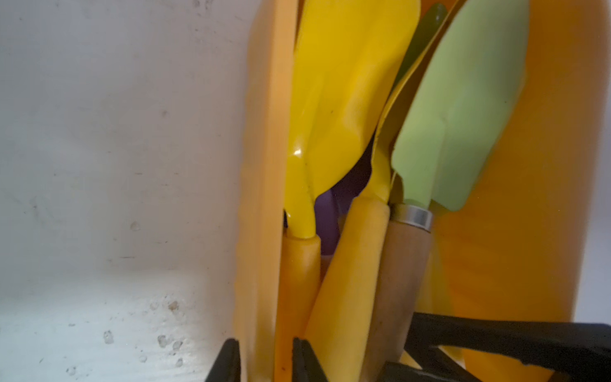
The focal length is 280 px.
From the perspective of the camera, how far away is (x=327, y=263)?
142 mm

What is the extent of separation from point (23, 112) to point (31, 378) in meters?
0.096

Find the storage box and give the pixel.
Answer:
(567, 210)

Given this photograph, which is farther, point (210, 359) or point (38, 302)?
point (210, 359)

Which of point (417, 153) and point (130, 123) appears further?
point (417, 153)

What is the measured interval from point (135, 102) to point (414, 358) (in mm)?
171

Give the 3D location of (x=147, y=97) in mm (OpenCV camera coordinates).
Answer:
(-66, -36, 109)

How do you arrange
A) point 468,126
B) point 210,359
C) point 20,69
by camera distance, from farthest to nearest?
point 468,126 > point 210,359 > point 20,69

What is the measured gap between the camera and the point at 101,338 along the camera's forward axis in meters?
0.106

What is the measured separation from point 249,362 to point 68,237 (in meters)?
0.084

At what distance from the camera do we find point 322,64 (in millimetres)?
113

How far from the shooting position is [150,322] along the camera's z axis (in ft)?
0.377

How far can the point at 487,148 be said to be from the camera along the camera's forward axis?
162mm

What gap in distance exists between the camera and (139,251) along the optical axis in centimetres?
11.1

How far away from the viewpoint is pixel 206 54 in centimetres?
11.9

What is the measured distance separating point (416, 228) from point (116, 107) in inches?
5.50

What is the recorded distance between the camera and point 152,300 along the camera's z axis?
4.51 inches

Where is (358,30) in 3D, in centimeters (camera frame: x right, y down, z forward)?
(2.0, -5.9, 11.3)
